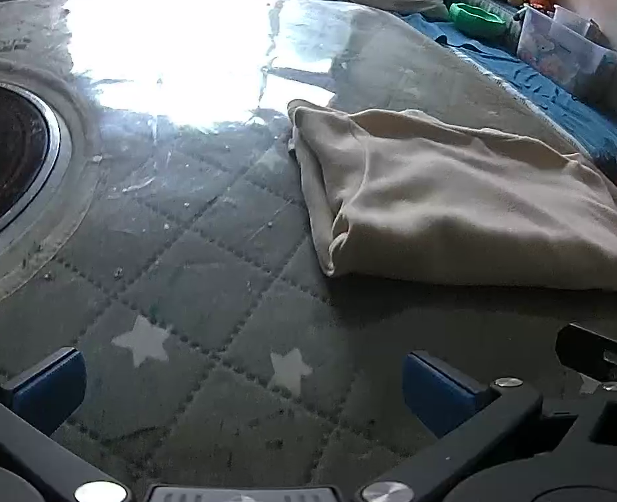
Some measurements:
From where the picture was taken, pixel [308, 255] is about 24cm away.
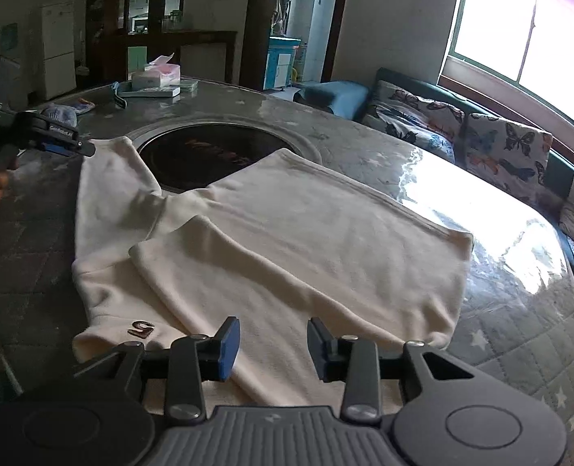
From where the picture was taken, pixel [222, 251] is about 23cm away.
